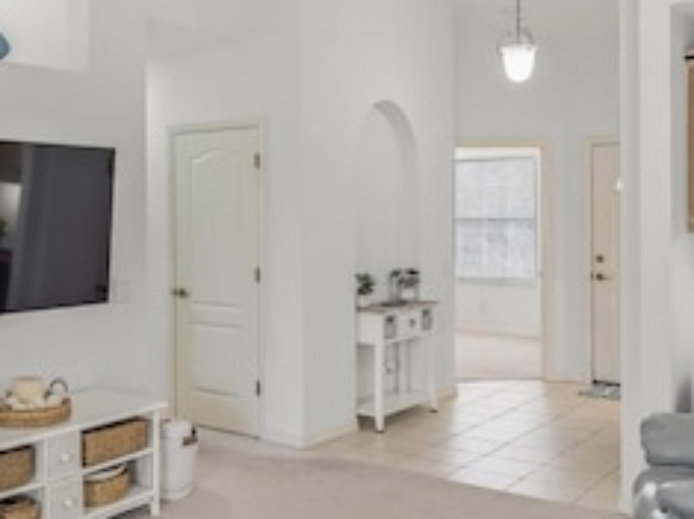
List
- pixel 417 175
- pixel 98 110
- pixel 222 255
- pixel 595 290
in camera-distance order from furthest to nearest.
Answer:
pixel 595 290
pixel 417 175
pixel 222 255
pixel 98 110

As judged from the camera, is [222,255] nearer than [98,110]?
No

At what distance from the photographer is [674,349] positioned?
4.79m

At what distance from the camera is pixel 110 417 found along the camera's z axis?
4.06 m

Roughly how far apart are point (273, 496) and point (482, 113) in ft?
16.4

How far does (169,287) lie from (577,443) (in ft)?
8.97

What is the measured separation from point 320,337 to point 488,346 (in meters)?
5.16

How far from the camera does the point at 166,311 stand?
6.17 metres

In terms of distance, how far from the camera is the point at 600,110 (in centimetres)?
854

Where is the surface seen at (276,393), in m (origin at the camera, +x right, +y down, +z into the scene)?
(-0.45, 0.81, 5.78)

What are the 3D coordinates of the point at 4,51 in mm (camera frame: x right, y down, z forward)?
(-1668, -1019, 4372)

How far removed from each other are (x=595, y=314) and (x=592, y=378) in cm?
54

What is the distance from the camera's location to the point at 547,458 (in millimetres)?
5921

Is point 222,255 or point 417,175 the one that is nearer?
point 222,255

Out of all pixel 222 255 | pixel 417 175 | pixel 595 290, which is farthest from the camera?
pixel 595 290

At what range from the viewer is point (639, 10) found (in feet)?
15.6

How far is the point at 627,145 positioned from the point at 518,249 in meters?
6.88

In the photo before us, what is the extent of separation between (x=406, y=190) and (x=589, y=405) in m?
2.12

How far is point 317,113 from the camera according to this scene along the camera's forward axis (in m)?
5.81

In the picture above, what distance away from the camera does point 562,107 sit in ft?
28.4

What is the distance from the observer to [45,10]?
4642 millimetres

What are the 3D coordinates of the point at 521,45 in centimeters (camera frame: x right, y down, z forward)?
(109, -141, 653)
